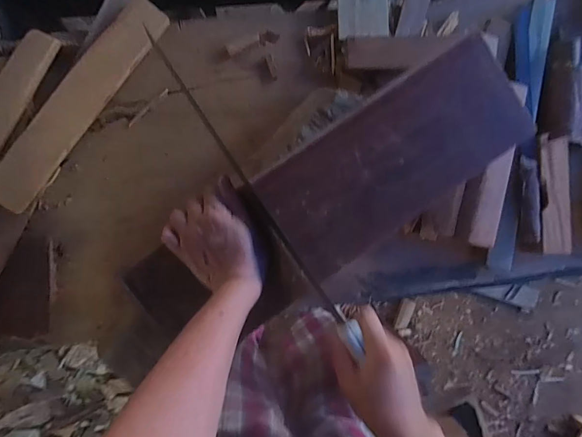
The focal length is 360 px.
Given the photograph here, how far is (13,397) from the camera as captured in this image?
119.9cm

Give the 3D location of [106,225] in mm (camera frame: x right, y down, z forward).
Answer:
(-255, 9, 503)

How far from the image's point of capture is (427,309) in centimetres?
118.9

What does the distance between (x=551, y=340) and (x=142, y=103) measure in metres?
1.44

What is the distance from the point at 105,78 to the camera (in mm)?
481

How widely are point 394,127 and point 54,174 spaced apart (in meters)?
0.44

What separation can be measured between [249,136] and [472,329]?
43.18 inches

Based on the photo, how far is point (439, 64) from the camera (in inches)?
15.81

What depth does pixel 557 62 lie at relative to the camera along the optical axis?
47.9 centimetres

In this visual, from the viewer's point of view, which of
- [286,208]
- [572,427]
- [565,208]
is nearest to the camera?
[286,208]

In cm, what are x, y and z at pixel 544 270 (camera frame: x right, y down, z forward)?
(37.1, 7.6, 50.5)

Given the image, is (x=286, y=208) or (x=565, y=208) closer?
(x=286, y=208)

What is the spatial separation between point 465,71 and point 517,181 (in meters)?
0.17

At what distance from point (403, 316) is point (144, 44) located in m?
1.05

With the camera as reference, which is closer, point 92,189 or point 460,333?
point 92,189

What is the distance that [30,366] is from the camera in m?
1.20

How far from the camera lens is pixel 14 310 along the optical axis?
0.49 metres

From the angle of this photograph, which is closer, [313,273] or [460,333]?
[313,273]

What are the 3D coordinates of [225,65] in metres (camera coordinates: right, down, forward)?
(-0.090, -0.213, 0.499)

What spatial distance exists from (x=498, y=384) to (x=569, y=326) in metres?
0.32

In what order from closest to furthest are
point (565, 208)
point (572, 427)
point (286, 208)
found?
1. point (286, 208)
2. point (565, 208)
3. point (572, 427)

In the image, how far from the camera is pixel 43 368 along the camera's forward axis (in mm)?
1203

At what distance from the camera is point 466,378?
1.18 m
